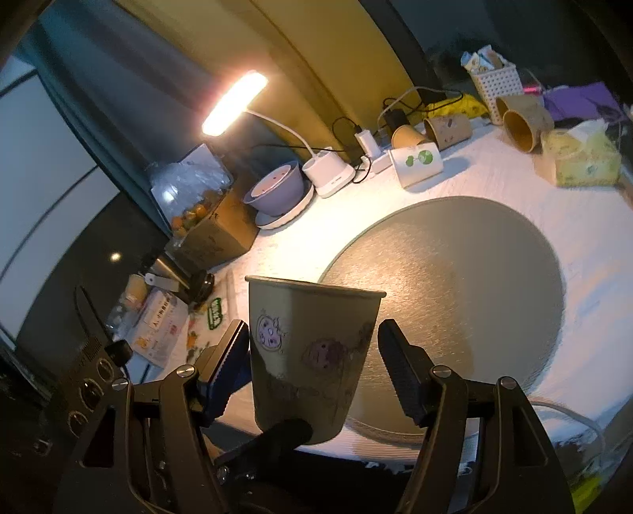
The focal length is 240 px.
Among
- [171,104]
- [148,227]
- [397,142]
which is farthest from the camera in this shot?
[148,227]

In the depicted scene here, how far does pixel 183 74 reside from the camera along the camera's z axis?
404 millimetres

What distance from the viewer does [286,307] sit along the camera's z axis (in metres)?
0.09

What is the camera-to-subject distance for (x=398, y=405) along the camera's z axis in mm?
178

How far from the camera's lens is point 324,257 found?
1.311 feet

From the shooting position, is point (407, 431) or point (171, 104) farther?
point (171, 104)

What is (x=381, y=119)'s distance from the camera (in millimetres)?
461

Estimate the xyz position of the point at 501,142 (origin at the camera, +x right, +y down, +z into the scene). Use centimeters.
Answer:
(34.0, -21.1, 30.3)

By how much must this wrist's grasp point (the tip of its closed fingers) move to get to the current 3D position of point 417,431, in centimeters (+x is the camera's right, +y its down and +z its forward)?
(8.5, 10.6, 2.0)

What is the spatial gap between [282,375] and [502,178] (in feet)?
1.23

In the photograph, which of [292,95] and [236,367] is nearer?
[236,367]

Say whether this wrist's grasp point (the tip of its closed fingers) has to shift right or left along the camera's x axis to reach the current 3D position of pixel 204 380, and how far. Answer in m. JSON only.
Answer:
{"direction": "left", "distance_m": 0.039}

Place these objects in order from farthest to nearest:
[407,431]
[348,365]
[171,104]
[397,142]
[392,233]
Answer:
[171,104]
[397,142]
[392,233]
[407,431]
[348,365]

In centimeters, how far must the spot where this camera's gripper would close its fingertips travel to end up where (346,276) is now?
21.1

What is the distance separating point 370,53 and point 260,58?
22.8 cm

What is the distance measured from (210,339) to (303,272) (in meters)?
0.23

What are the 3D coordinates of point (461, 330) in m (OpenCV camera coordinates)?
(0.137, 0.066, 0.187)

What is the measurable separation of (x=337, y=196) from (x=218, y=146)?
389 mm

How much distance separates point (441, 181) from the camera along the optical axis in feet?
1.13

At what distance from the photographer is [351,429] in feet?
0.61

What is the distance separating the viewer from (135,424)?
0.05m

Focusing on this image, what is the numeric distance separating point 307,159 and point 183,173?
1.128 ft

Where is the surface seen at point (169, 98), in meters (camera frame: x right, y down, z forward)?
(-0.403, -0.452, 0.487)

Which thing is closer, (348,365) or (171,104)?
(348,365)

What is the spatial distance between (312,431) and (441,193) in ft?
1.17

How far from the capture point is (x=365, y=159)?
509 millimetres

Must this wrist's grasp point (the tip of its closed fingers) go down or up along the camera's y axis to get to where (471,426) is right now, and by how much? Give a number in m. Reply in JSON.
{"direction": "down", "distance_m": 0.089}
